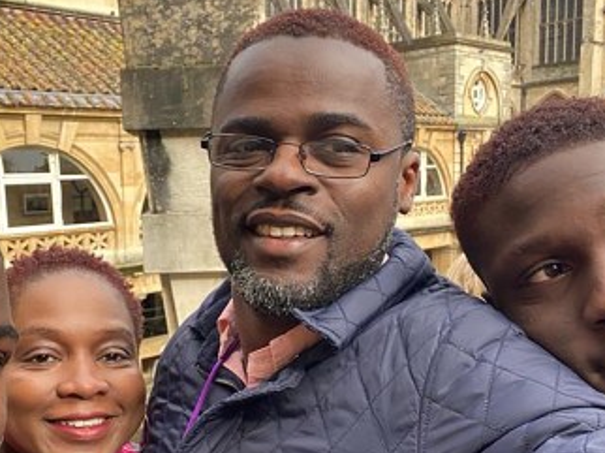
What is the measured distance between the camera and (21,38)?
1072 cm

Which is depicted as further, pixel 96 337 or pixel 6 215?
pixel 6 215

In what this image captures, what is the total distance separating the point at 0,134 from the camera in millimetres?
9137

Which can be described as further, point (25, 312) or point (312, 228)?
point (25, 312)

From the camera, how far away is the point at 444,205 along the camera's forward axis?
54.6ft

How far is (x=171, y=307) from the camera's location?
3651mm

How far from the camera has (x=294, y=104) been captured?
1413mm

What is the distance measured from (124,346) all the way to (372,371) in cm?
79

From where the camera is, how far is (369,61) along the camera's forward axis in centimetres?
146

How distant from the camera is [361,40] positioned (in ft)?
4.83

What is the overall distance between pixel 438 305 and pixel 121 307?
0.86m

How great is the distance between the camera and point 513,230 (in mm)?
1256

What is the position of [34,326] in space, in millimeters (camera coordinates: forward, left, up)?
(1651, 611, -227)

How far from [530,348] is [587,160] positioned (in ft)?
1.04

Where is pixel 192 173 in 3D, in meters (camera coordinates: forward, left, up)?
(3.33, 0.49, 0.23)

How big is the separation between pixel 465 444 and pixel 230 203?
691 millimetres

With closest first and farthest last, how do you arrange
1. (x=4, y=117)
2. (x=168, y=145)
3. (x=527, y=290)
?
1. (x=527, y=290)
2. (x=168, y=145)
3. (x=4, y=117)

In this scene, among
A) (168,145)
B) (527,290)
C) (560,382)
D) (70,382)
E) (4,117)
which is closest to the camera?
(560,382)

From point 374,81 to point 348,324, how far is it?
1.59 feet

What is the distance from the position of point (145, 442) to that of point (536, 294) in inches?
35.1

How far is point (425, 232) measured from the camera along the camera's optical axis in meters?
15.3

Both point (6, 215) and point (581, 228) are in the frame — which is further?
point (6, 215)

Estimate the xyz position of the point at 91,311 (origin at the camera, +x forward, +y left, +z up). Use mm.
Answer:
(1696, 491, -196)
